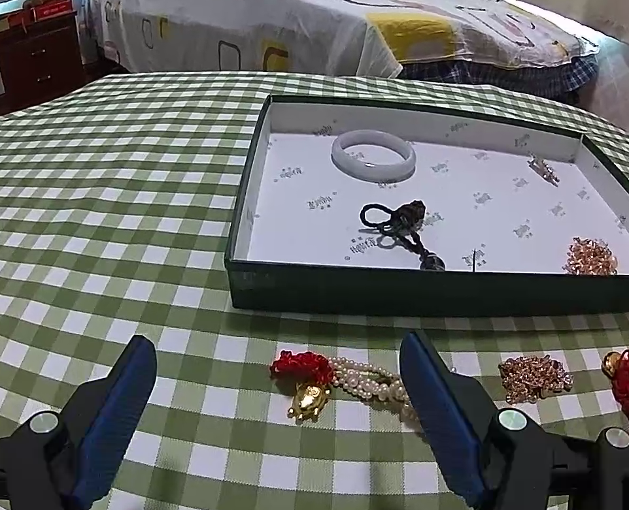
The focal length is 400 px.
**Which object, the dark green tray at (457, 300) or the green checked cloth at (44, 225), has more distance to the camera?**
The green checked cloth

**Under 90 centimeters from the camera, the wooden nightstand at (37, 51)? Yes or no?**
No

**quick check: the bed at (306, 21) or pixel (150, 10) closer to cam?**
The bed at (306, 21)

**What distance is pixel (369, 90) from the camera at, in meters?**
0.483 meters

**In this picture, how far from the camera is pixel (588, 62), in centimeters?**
121.5 centimeters

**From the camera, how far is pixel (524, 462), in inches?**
2.5 inches

